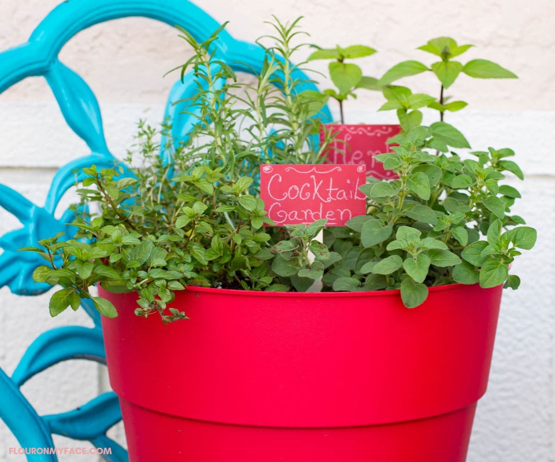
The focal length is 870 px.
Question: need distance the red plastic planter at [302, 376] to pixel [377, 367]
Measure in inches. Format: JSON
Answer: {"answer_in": 2.4}

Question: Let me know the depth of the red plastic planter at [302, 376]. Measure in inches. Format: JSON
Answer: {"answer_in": 27.5}

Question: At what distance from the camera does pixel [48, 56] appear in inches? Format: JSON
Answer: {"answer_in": 37.5}

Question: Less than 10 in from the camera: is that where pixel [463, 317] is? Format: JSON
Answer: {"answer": false}

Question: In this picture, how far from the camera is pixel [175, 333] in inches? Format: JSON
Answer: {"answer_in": 28.3}

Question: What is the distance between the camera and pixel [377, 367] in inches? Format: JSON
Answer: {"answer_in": 27.8}

